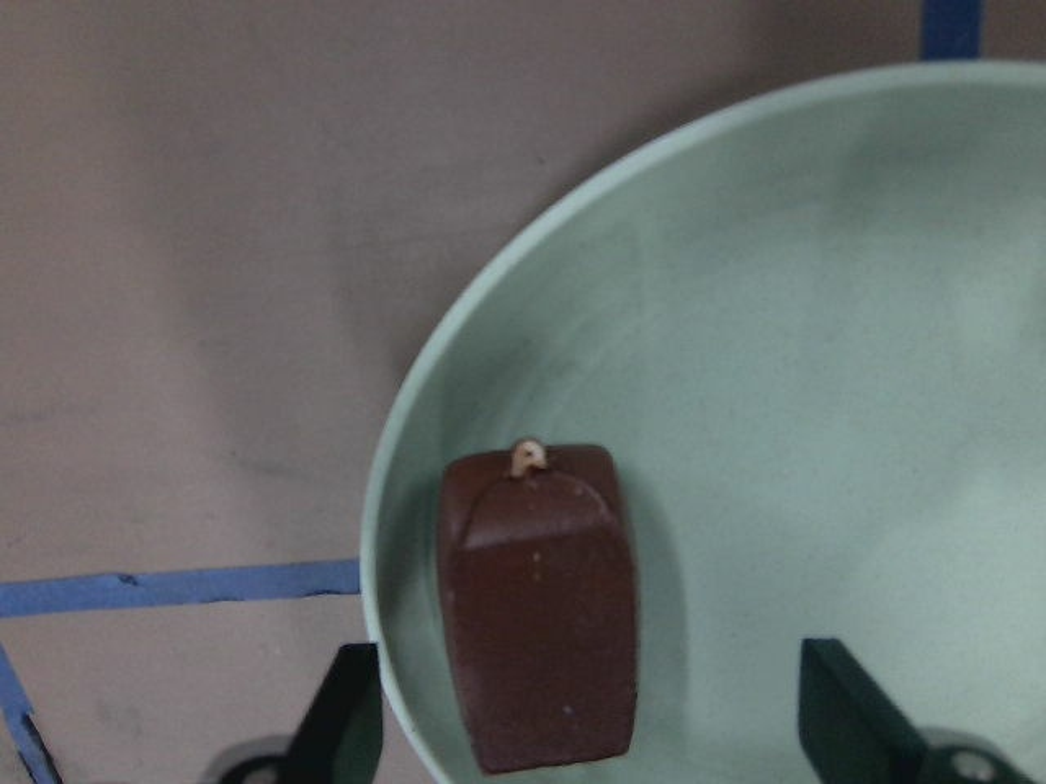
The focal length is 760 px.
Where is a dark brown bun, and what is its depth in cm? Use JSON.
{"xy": [540, 613], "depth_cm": 13.0}
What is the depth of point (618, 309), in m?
0.15
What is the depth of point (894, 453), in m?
0.16
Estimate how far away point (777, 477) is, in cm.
16.0
